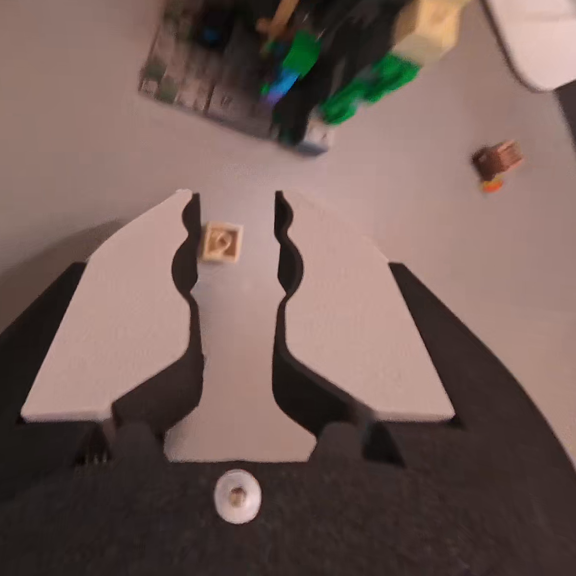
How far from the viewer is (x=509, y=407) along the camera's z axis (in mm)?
73

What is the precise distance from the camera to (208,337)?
0.609 ft

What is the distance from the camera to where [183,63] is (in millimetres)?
171

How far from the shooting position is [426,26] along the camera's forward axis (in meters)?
0.13

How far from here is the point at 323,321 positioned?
0.271 feet

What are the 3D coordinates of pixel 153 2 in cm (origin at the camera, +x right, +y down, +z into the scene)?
(-6.6, -14.1, 16.4)

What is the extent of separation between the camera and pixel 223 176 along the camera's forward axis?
0.607 feet

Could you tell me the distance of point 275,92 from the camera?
0.17 metres

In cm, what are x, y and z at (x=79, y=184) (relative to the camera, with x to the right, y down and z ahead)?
(-9.1, -4.6, 15.6)

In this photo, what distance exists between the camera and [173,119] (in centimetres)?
17.3

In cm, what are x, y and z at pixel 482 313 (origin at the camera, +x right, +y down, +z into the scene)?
(11.5, 1.1, 26.4)

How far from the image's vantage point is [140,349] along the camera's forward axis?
0.07m
